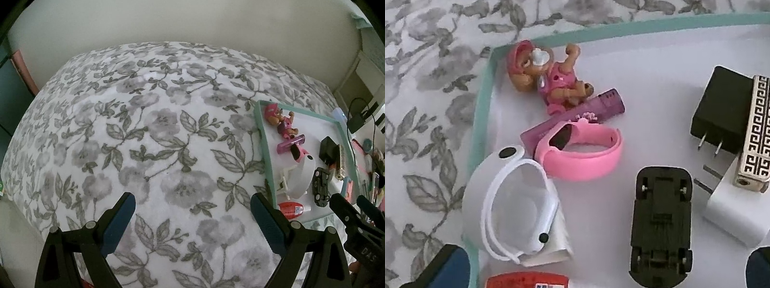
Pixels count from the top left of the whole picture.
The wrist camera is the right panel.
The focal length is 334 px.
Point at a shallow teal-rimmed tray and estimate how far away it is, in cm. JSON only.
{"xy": [483, 115], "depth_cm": 24.8}
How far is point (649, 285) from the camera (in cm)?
17.1
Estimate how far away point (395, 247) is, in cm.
22.3
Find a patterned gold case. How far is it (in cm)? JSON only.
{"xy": [759, 132], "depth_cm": 18.7}
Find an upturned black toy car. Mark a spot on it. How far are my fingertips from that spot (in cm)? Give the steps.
Where the fingertips would meet: pixel (607, 241), depth ≈ 12.9 cm
Upturned black toy car: pixel (661, 226), depth ≈ 18.5 cm
Ahead = object depth - fingertip depth = 18.5 - 12.9 = 5.6 cm
Right of the fingertips ≈ 3.1 cm
Down from the fingertips ≈ 0.7 cm
Straight-line distance = √(ahead² + right² + down²) = √(5.6² + 3.1² + 0.7²) = 6.4 cm
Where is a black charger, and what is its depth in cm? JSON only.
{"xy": [724, 110], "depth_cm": 21.8}
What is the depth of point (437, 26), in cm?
35.7
